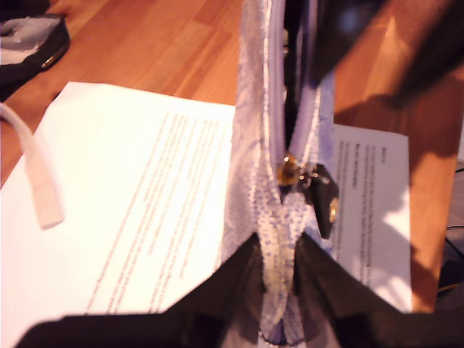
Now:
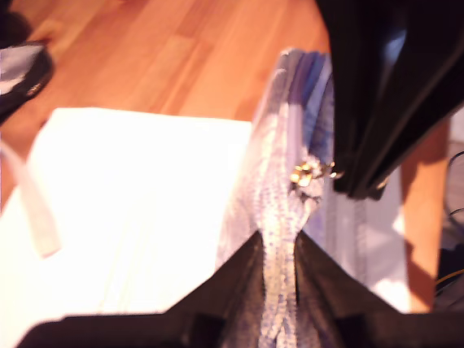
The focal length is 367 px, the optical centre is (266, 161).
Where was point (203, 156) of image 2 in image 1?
[214, 141]
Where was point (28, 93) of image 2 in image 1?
[40, 65]
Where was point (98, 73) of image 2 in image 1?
[114, 51]
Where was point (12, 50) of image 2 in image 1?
[29, 21]
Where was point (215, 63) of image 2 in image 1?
[231, 51]
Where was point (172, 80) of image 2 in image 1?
[188, 64]
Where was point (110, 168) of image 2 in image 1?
[119, 145]
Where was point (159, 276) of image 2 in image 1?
[163, 255]
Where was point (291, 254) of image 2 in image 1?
moved
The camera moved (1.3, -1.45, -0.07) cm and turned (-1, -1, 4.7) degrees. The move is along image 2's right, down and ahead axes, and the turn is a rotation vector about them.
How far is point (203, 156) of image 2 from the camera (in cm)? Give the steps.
Match in image 1: (214, 141)
Lens distortion: small
Without the rotation = (214, 141) rotated by (1, 1, -4.7) degrees = (219, 139)
Disparity in y = 139 − 156 = -17 px
Pixels from centre = 139 − 161 = -22 px
Depth = (focal length × move down − pixels from centre × move ahead) ÷ disparity = (367 × (-1.45) − (-22) × (-0.07)) ÷ (-17) = (-532.15 − 1.54) ÷ (-17) = -533.69 ÷ (-17) = 31.4 cm
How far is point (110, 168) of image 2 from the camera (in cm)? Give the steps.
Match in image 1: (119, 145)
Lens distortion: small
Without the rotation = (119, 145) rotated by (1, 1, -4.7) degrees = (125, 150)
Disparity in y = 150 − 168 = -18 px
Pixels from centre = 150 − 161 = -11 px
Depth = (focal length × move down − pixels from centre × move ahead) ÷ disparity = (367 × (-1.45) − (-11) × (-0.07)) ÷ (-18) = (-532.15 − 0.77) ÷ (-18) = -532.92 ÷ (-18) = 29.6 cm
